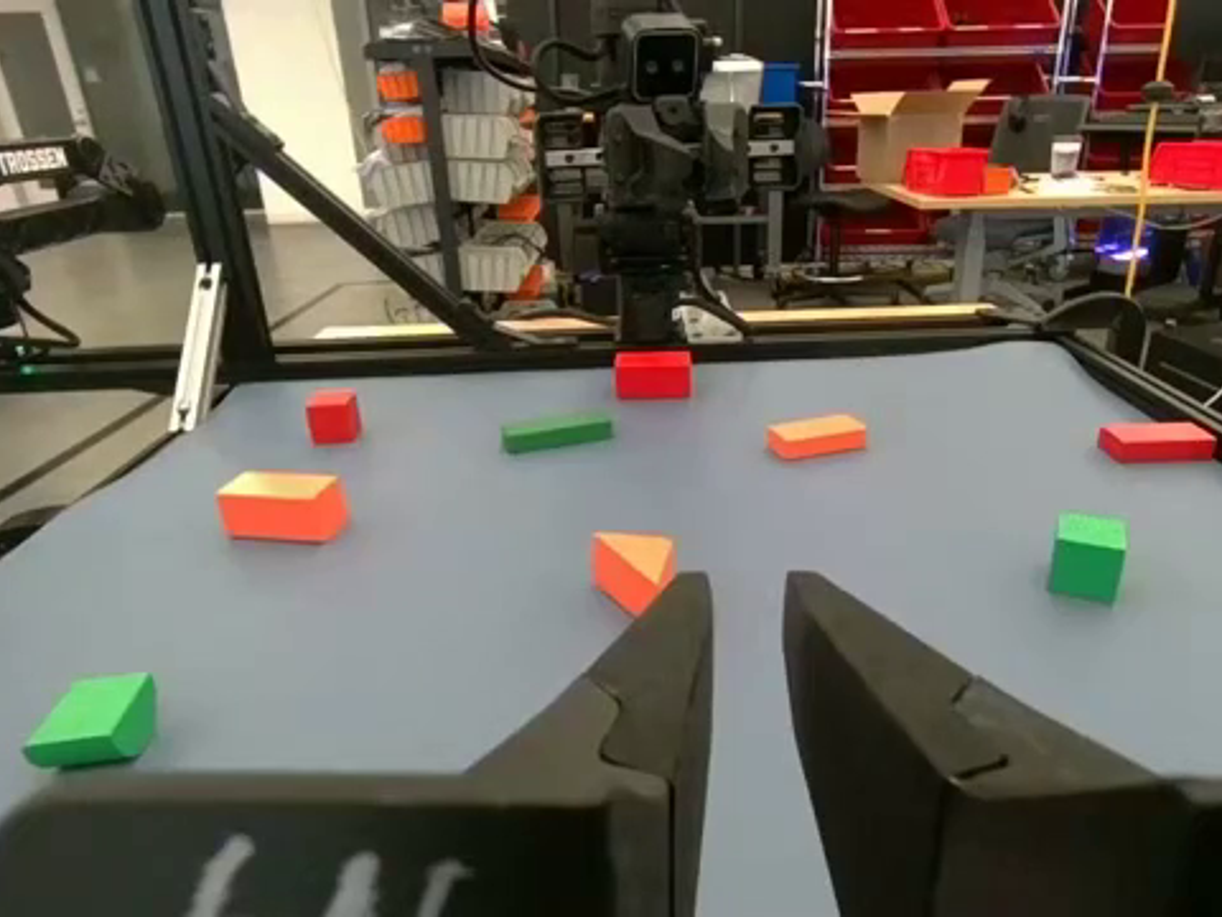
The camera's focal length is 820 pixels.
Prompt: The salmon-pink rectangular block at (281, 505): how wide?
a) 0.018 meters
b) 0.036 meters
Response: b

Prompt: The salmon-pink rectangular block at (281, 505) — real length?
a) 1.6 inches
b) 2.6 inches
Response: b

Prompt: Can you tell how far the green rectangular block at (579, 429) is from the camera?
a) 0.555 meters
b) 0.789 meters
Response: a

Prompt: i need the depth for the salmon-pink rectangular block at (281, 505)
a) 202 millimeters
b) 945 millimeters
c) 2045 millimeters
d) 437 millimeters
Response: d

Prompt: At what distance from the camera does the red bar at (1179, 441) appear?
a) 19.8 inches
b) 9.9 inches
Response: a

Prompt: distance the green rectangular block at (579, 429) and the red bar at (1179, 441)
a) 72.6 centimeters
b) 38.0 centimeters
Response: b

